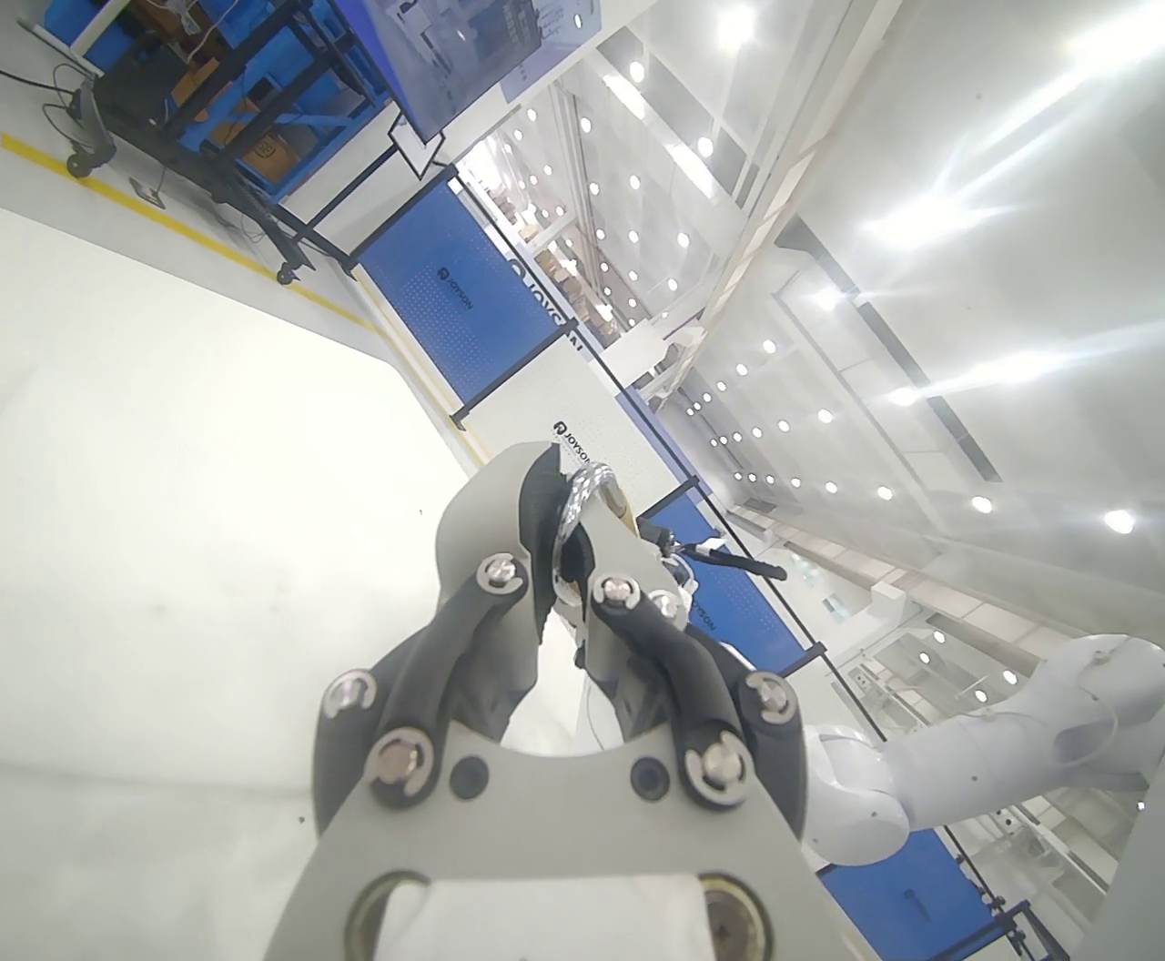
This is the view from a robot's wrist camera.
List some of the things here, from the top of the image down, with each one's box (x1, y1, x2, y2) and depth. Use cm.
large display screen: [336, 0, 542, 141], 187.6 cm
blue storage rack: [44, 0, 391, 201], 219.6 cm
blue partition panel: [360, 186, 557, 400], 321.2 cm
white partition panel: [465, 339, 679, 514], 317.0 cm
blue partition panel: [649, 493, 805, 673], 299.5 cm
blue partition panel: [819, 831, 991, 961], 277.1 cm

